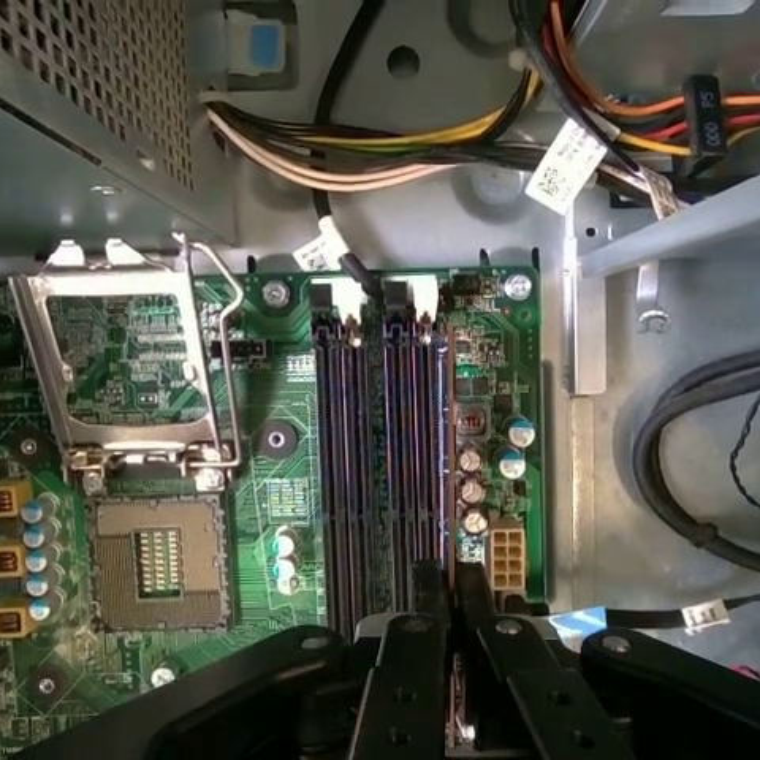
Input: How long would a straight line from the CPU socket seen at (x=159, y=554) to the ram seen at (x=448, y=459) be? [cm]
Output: Best guess: 9.3 cm.
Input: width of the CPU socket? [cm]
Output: 4.0 cm wide.
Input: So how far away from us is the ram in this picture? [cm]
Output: Around 18.1 cm.
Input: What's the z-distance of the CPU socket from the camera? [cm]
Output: The CPU socket sits about 18.9 cm away.
